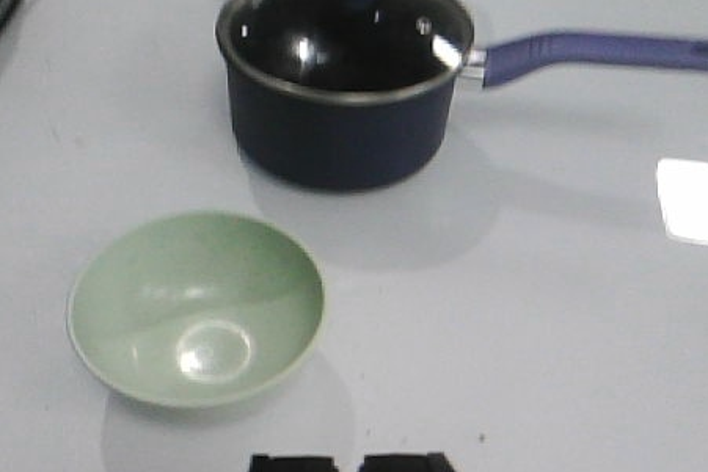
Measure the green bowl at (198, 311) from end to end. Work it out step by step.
True span ≈ 13.3 cm
Endpoints: (68, 309), (322, 309)
Span in pixels = 322 − 68 = 254 px
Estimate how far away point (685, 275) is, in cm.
51.5
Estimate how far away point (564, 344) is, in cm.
47.5
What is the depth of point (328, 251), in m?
0.514
